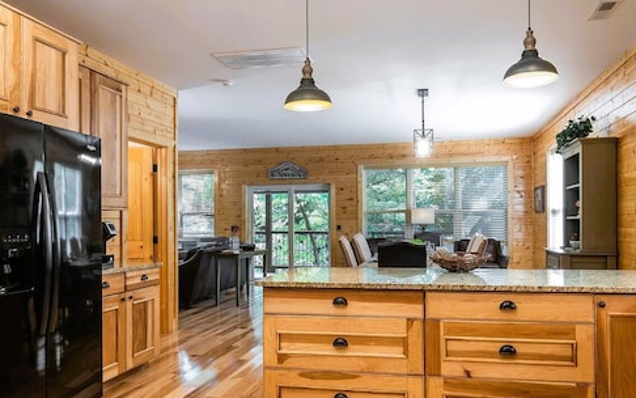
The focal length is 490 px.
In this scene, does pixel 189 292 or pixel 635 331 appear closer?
pixel 635 331

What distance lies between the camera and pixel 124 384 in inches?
138

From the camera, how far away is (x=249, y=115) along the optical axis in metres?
6.61

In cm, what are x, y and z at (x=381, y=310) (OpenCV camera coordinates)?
(33, 58, 253)

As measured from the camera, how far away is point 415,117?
6679 millimetres

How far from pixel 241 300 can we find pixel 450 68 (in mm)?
4283

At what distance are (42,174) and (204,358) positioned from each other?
2175 millimetres

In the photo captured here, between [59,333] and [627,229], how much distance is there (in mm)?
4266

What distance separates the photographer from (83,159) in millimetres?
2940

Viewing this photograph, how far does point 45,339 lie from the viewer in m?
2.59

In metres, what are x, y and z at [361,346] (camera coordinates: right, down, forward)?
(0.23, 0.77, 2.55)

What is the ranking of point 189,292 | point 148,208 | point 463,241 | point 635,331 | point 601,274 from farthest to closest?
1. point 463,241
2. point 189,292
3. point 148,208
4. point 601,274
5. point 635,331

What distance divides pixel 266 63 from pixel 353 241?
278 cm

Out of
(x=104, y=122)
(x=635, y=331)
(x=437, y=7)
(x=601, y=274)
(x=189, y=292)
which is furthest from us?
(x=189, y=292)

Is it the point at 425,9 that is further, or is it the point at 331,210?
the point at 331,210

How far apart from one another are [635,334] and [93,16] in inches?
148

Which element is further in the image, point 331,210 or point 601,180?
point 331,210

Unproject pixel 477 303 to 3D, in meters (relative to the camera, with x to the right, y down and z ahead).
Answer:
(0.79, 0.52, 2.42)

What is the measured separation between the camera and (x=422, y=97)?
5.60 m

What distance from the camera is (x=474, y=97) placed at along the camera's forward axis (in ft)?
18.6

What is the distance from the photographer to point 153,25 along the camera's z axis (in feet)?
11.9

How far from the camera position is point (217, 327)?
17.4ft

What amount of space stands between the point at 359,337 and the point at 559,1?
249 cm
